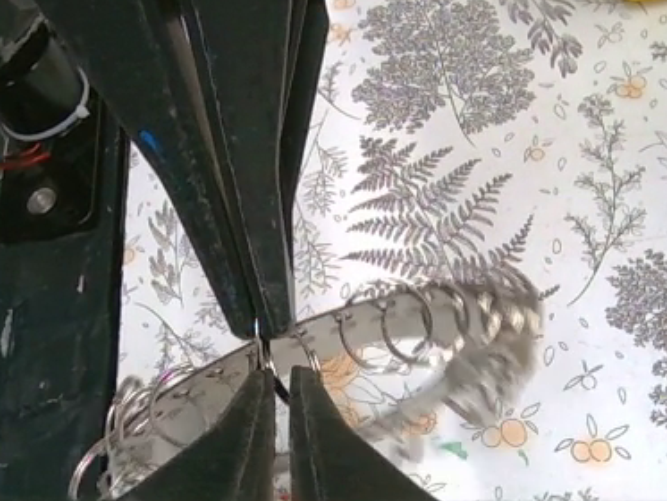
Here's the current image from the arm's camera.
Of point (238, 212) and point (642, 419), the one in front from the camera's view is point (238, 212).
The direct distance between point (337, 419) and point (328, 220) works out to 291 millimeters.
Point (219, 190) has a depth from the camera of 129 millimeters.
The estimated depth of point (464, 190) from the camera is 391 millimeters.
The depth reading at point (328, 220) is 397 millimeters.
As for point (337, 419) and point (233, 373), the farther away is point (233, 373).
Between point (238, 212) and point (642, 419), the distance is 251 millimeters.
